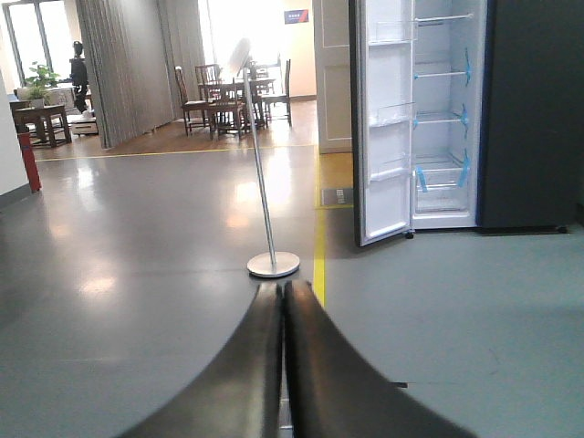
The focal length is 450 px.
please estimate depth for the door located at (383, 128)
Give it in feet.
7.3 feet
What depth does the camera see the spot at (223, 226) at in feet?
9.7 feet
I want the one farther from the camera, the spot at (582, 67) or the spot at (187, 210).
The spot at (187, 210)
